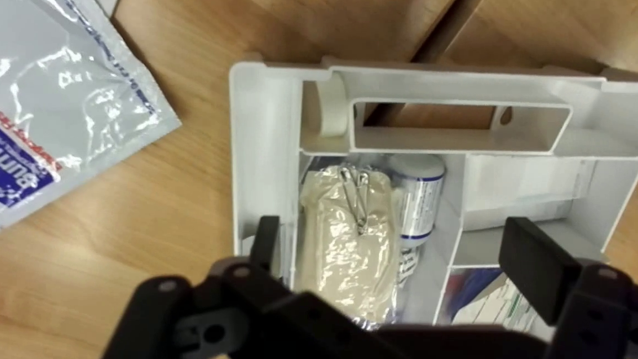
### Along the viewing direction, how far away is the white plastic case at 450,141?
22.8 centimeters

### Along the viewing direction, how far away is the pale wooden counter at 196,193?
25.0 centimeters

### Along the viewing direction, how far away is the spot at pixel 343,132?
20.0 centimeters

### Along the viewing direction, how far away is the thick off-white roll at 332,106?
19.2 centimeters

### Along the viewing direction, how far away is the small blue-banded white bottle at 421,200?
22.7 centimeters

